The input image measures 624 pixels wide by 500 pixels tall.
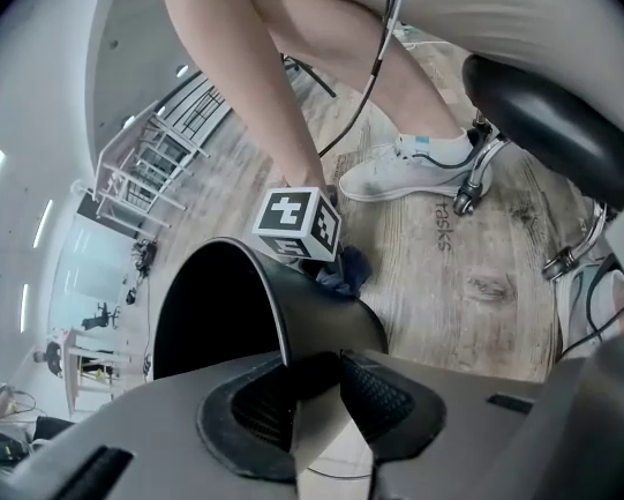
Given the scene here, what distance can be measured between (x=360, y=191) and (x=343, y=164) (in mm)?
160

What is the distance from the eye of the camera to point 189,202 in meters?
1.277

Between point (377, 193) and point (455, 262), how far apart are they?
0.672 feet

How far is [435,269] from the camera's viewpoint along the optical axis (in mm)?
259

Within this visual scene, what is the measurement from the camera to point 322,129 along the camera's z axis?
2.045ft

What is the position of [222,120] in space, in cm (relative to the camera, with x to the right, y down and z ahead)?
(-139.6, -203.3, 224.5)

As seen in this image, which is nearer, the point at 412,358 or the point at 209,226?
the point at 412,358

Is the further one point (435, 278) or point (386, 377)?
point (435, 278)

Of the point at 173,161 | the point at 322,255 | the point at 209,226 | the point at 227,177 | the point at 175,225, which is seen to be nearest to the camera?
the point at 322,255

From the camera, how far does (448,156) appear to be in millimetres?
219

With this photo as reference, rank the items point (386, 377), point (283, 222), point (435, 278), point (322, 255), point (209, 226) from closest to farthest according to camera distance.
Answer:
point (386, 377) → point (283, 222) → point (322, 255) → point (435, 278) → point (209, 226)

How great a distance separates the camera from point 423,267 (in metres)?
0.271

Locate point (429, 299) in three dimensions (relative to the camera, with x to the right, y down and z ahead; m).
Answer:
(0.195, 0.080, 0.247)

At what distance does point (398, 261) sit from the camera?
300 millimetres

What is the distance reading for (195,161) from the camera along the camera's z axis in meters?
2.055

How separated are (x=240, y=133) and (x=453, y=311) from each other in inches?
68.66

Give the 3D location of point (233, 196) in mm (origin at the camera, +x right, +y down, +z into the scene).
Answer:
(-376, -259, 792)

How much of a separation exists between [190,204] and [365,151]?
1.352 meters

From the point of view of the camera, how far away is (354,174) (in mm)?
374

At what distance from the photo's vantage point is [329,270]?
0.295 metres

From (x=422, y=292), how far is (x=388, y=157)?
0.259 metres

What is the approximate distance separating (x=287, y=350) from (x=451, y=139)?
13.70 inches
